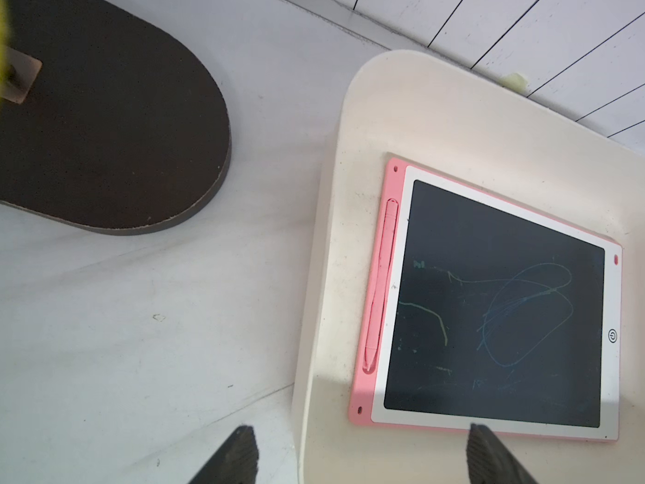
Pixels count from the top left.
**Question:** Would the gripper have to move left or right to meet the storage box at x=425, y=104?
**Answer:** right

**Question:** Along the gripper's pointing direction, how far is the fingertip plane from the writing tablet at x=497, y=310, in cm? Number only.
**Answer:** 15.0

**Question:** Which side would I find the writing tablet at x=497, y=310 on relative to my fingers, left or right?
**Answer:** right

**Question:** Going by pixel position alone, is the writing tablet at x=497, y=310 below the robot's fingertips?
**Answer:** no

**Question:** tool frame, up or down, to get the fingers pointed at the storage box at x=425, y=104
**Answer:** up

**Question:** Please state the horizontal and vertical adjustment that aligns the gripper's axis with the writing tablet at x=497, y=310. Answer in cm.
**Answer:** right: 11.8 / down: 6.1

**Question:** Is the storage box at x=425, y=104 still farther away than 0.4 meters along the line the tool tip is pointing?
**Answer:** no

